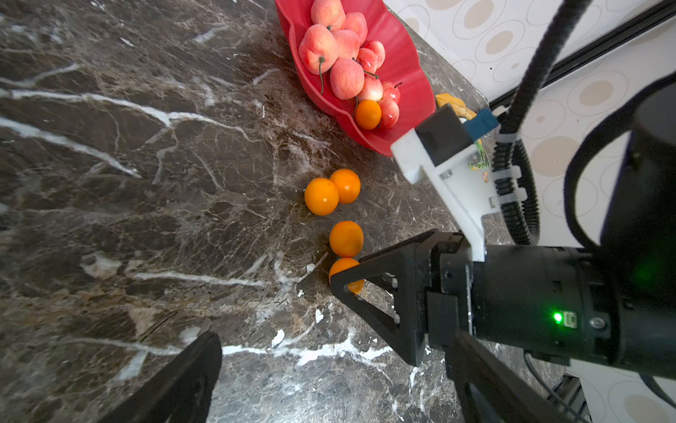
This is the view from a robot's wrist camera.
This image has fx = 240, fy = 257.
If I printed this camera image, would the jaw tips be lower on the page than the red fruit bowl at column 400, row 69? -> yes
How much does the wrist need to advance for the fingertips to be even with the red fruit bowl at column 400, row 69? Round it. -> approx. 35 centimetres
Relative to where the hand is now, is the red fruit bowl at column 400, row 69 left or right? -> right
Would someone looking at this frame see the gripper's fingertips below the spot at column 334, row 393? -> no
